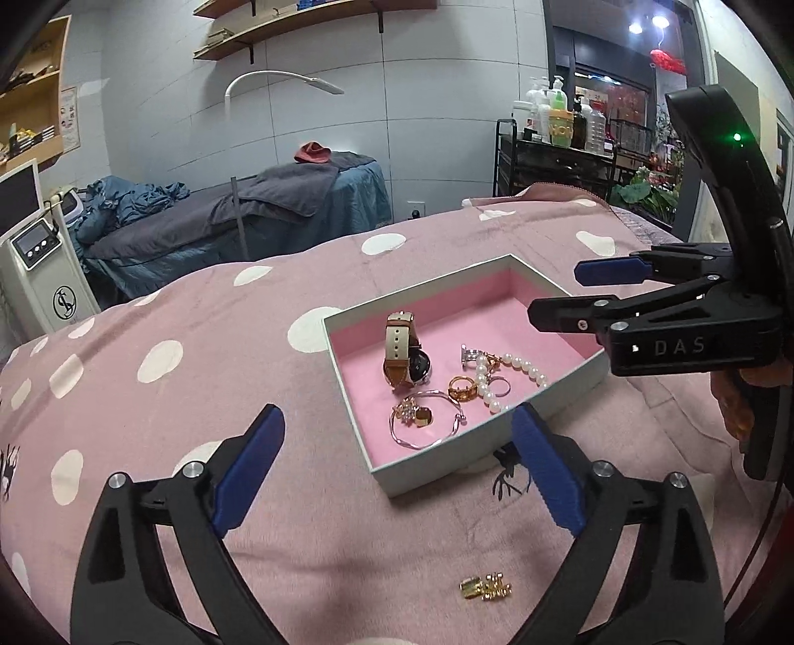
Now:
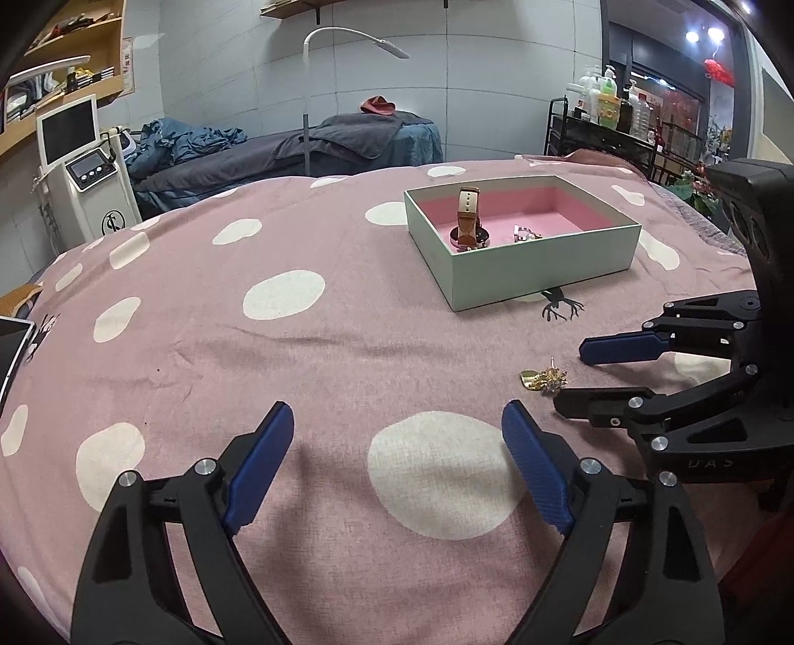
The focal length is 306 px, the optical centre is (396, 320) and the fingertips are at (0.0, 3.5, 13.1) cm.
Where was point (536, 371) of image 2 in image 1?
[479, 577]
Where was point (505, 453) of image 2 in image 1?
out of view
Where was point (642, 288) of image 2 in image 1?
[619, 407]
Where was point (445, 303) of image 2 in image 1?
[378, 486]
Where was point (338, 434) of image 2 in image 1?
out of view
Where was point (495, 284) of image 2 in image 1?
[434, 468]
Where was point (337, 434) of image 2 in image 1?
out of view
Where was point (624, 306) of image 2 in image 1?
[595, 450]
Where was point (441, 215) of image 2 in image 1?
[372, 332]
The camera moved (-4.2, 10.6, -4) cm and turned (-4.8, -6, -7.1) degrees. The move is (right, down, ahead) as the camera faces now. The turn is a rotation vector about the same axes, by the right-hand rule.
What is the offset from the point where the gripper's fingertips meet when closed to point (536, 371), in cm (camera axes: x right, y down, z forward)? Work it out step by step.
Same point in image 1: (479, 577)
Lens distortion: too large to triangulate
Depth by eye ≈ 16.8 cm
Right of the camera ≈ 8.4 cm
Down from the camera ≈ 3.0 cm
From the fingertips = (right, down, depth) - fingertips = (8.4, 3.0, 16.8) - (0.0, 3.5, 13.1) = (8.4, -0.5, 3.7) cm
If I closed now, would that point be between the fingertips? no
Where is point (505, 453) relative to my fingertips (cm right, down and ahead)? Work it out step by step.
Same point in image 1: out of view, so can't triangulate
Depth by eye ≈ 11.7 cm
Right of the camera ≈ 4.7 cm
Down from the camera ≈ 5.7 cm
From the fingertips = (right, down, depth) - fingertips = (4.7, 5.7, 11.7) - (0.0, 3.5, 13.1) = (4.7, 2.2, -1.4) cm
If I closed now, would that point be between the fingertips? maybe
